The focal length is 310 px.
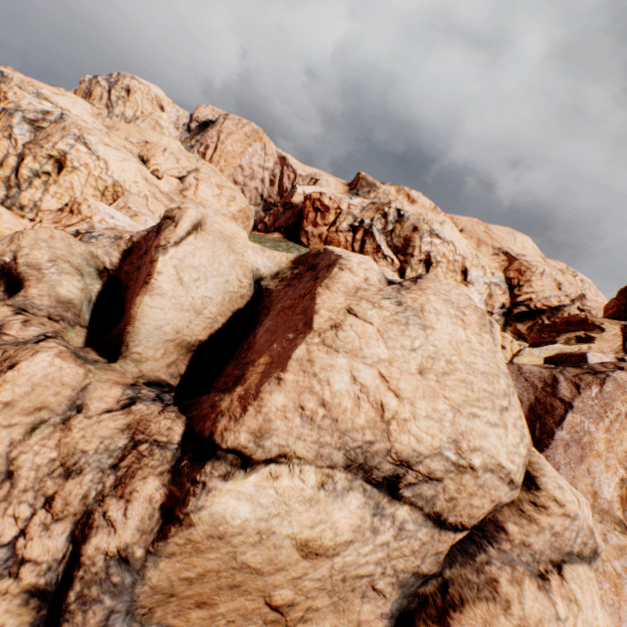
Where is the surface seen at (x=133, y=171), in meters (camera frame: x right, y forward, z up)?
(-23.26, 40.56, 18.32)

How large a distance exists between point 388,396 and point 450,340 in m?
0.97

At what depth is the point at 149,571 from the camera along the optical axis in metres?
2.42

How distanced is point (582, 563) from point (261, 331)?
409 cm

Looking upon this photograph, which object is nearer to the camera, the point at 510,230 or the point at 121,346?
the point at 121,346

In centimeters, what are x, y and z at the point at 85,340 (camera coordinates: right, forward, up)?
(-386, 532, -46)

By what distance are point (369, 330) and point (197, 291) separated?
9.46ft

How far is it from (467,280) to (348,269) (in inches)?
2558

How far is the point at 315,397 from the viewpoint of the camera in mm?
2820

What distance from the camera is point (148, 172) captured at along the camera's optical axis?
174 ft

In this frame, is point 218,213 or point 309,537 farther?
point 218,213

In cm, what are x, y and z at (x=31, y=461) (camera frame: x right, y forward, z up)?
(-263, 292, -138)

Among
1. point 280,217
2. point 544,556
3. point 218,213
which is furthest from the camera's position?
point 280,217

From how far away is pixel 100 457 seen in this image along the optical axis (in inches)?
119

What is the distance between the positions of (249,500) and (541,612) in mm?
2633

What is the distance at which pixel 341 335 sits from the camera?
312 cm

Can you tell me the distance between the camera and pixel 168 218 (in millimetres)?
4957

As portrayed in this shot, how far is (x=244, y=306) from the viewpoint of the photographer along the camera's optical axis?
18.0 ft

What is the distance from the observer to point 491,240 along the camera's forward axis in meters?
68.9

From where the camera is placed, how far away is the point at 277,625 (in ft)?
8.99

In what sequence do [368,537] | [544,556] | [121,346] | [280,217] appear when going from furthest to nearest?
[280,217] > [121,346] > [544,556] > [368,537]

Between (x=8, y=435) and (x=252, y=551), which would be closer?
(x=252, y=551)

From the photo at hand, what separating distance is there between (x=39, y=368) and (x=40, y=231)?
357 centimetres
